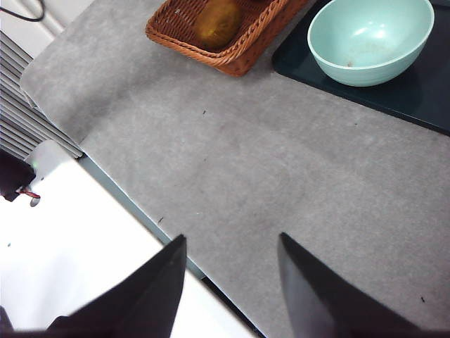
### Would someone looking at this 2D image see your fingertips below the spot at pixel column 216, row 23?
Yes.

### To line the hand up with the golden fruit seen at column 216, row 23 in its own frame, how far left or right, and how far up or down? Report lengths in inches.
You'd move 0.7 in left and 3.9 in up.

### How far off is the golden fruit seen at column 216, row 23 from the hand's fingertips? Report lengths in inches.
Estimated at 15.2 in.

